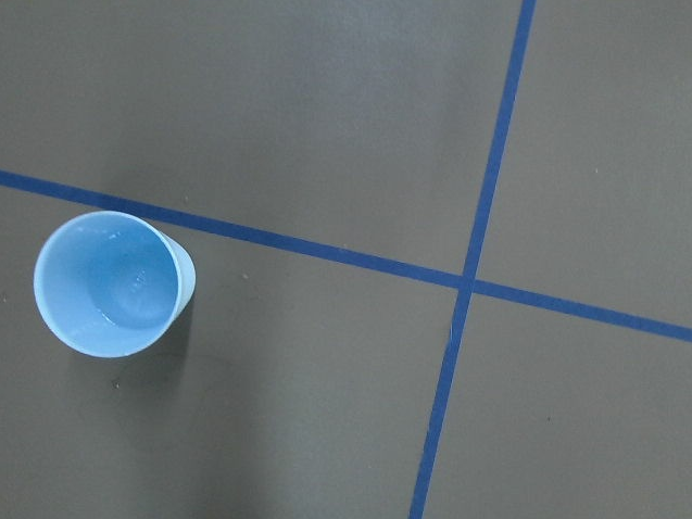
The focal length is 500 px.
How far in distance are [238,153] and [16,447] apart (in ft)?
0.838

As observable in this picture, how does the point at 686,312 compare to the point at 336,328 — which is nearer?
the point at 336,328

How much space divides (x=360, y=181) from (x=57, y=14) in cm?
23.8

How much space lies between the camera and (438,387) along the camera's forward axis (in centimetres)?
37.1

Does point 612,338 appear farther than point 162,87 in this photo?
Yes

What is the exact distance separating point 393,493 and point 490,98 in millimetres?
301

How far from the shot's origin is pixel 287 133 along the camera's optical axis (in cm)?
35.8

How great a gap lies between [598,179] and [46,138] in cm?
40.0

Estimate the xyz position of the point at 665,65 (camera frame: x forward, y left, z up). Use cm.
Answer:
(38.3, -24.5, 14.9)

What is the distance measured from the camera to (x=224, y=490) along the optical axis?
1.175 ft

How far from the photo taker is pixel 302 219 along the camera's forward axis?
0.360 meters

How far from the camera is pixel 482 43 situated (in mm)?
370

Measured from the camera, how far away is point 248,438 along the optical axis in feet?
1.178

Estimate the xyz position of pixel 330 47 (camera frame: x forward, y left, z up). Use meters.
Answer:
(0.360, 0.011, 0.153)

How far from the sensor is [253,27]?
35.4cm

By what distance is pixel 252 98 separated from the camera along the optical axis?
0.355m

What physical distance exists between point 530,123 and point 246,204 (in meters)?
0.219

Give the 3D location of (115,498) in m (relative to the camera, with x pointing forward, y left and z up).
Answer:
(0.351, 0.162, -0.168)

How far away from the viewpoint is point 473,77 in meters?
0.369

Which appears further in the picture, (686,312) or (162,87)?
(686,312)

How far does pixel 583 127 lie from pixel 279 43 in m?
0.234
